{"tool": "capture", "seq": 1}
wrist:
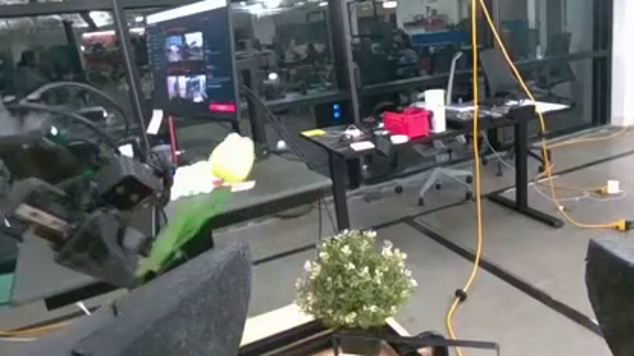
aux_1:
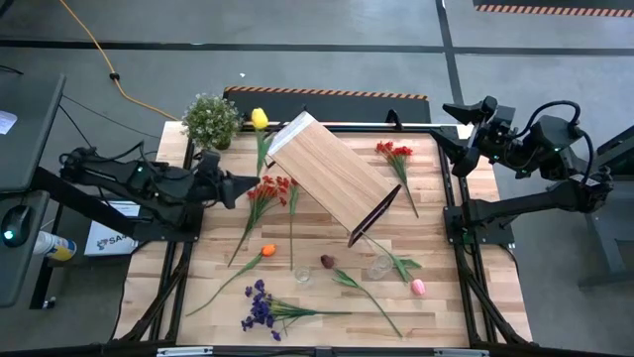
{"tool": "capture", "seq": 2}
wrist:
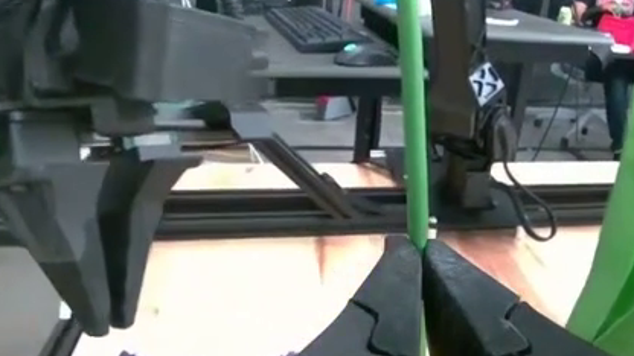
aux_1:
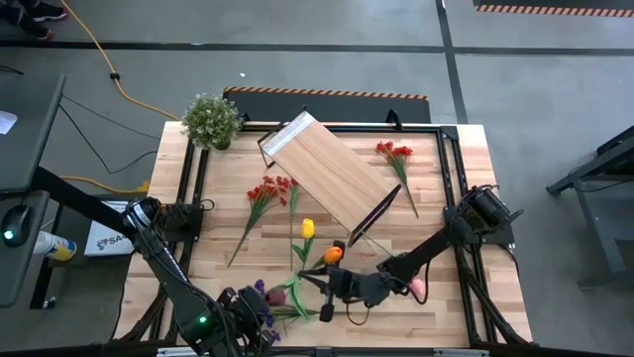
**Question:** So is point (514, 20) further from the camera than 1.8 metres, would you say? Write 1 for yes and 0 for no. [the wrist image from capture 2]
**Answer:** 0

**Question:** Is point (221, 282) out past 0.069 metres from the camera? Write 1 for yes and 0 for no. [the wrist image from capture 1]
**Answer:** 1

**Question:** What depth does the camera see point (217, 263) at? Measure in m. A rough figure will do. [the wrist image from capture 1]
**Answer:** 0.1 metres

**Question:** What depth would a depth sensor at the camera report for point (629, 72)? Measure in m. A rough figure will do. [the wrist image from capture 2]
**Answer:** 2.1 metres

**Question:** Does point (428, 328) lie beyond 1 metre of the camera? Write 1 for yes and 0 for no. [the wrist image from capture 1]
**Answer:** 1

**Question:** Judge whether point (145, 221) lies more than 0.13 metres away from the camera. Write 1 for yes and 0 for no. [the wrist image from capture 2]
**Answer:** 1

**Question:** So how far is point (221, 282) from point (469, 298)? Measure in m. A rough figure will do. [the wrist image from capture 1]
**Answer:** 2.5 metres

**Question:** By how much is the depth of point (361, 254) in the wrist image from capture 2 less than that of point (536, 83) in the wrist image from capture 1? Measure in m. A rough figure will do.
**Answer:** 4.3 metres

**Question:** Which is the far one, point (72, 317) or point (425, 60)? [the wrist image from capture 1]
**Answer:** Point (425, 60)

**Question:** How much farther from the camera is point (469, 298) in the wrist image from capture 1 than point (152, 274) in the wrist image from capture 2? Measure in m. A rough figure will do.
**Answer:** 2.0 metres

